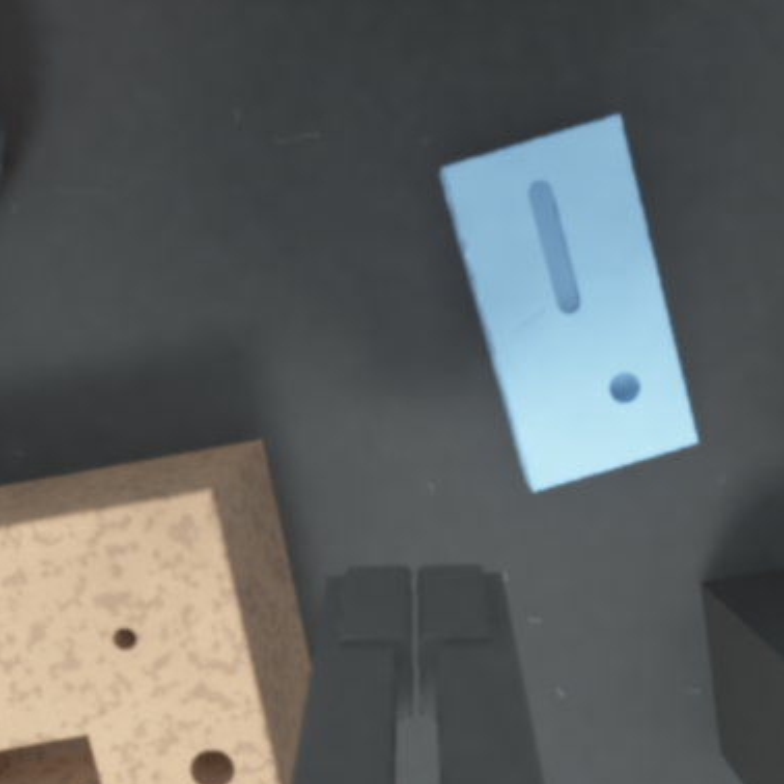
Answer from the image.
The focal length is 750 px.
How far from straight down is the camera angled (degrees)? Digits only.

7

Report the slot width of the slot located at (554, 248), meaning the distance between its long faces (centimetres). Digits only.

0.5

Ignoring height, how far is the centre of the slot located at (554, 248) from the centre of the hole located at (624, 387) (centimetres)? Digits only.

3.4

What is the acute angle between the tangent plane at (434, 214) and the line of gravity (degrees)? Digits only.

90

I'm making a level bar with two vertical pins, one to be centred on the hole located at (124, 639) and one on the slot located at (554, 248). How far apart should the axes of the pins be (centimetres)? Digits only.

10.7

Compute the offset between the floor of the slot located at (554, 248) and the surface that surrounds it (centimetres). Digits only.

0.4

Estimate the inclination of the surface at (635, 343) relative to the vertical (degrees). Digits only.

90

